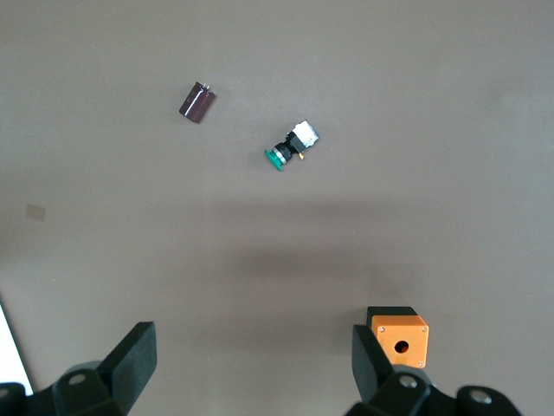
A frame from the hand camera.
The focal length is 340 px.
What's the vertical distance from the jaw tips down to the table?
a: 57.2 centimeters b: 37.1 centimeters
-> b
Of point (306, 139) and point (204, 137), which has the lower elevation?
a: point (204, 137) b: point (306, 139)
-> a
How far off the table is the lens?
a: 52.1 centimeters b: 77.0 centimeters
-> a
